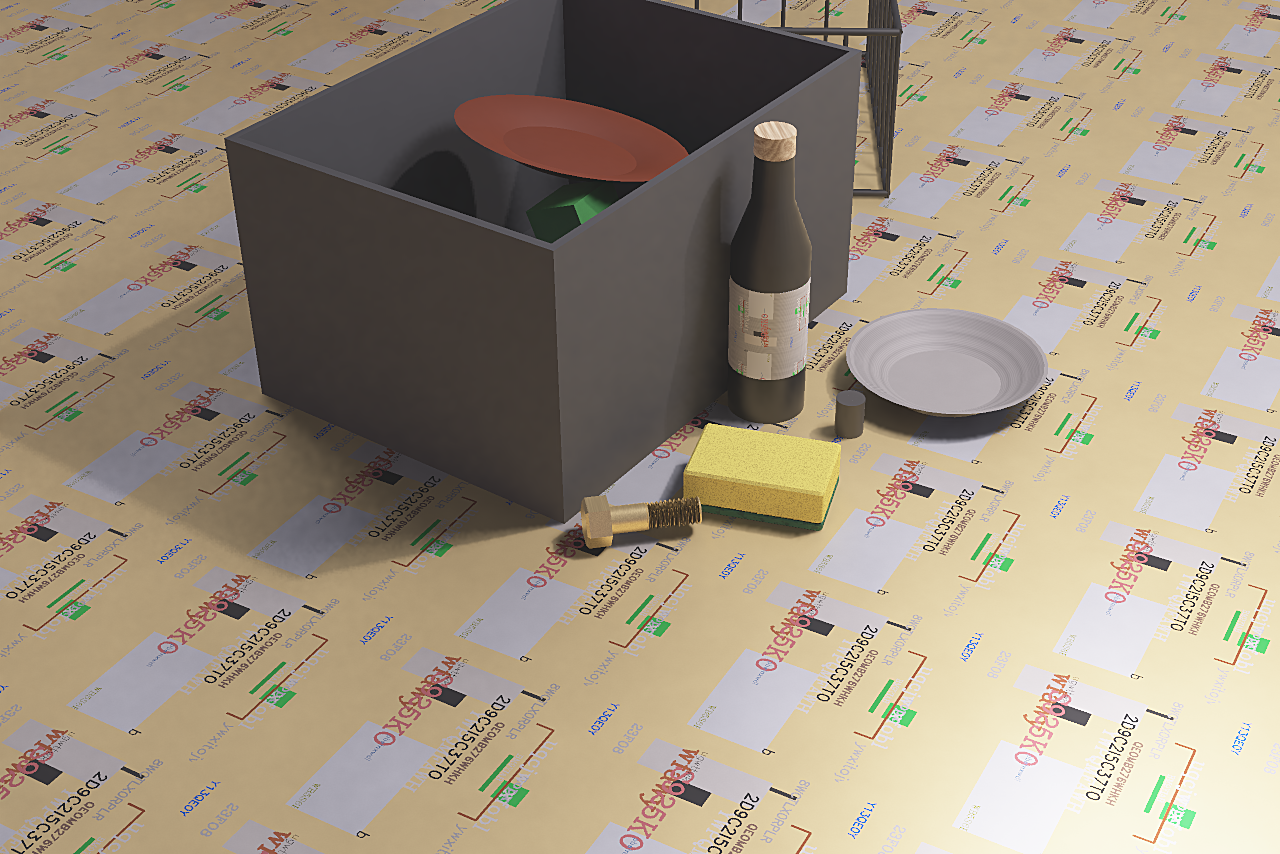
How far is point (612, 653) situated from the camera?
3.881ft

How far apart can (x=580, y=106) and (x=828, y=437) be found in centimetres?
36.6

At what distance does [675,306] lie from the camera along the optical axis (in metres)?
1.330

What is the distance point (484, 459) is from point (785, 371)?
23.9 centimetres

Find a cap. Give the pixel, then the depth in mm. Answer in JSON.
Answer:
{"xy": [849, 414], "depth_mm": 1371}

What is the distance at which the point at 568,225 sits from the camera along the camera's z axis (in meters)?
1.382

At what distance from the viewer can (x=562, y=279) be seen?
1195 millimetres

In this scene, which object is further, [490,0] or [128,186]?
[490,0]

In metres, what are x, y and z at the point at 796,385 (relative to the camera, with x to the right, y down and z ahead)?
(0.119, -0.032, 1.393)

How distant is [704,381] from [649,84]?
31.7 cm

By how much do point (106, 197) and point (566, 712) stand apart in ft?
2.776

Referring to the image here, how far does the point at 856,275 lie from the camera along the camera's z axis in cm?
159.2

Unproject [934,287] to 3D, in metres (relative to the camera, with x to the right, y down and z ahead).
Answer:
(0.254, -0.120, 1.573)

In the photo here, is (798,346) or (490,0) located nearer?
(798,346)

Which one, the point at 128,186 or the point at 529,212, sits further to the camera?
the point at 128,186

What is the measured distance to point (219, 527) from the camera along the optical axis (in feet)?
4.260

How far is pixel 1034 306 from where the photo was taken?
1545 millimetres

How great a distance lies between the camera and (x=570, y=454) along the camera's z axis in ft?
4.181

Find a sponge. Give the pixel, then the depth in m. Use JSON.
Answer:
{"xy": [763, 476], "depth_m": 1.287}
